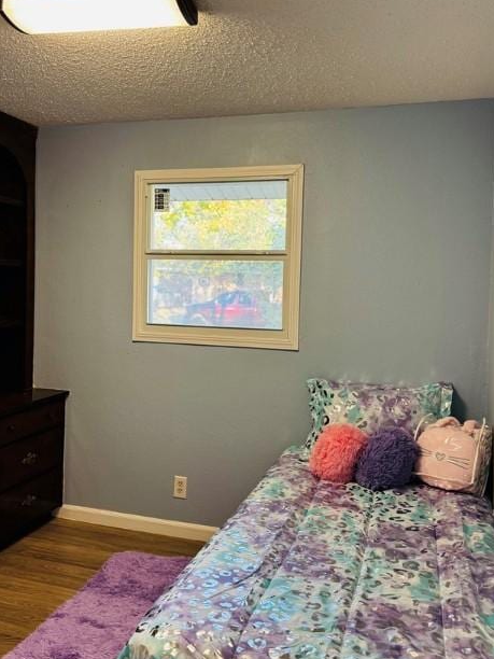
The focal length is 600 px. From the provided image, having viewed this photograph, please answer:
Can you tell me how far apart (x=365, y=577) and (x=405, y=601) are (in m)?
0.17

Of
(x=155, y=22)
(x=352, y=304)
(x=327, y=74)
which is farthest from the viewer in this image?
(x=352, y=304)

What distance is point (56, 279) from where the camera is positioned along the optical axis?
3.73 meters

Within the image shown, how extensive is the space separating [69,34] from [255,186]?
138 cm

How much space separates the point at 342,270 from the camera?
3217 millimetres

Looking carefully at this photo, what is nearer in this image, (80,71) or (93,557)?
(80,71)

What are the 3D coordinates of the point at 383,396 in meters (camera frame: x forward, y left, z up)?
(3.04, -0.69, -0.34)

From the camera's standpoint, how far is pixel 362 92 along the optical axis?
2859mm

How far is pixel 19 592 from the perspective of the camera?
2875 millimetres

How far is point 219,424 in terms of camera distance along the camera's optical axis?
3476mm

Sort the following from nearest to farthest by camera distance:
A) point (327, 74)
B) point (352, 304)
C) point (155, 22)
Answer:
1. point (155, 22)
2. point (327, 74)
3. point (352, 304)

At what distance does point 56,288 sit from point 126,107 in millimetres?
1215

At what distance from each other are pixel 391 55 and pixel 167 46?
905 mm

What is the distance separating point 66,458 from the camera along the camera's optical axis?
379cm

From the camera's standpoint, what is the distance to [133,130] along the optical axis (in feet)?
11.5

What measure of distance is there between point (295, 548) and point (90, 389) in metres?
1.99

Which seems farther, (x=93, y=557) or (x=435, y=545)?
(x=93, y=557)

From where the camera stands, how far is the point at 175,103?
3.12 m

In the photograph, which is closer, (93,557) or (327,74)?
(327,74)

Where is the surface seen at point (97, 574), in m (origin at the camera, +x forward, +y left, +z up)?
(3.06, 0.75, -1.23)

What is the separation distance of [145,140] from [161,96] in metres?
0.53

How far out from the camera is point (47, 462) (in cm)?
362

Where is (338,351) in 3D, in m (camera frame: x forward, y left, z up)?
(3.25, -0.49, -0.12)
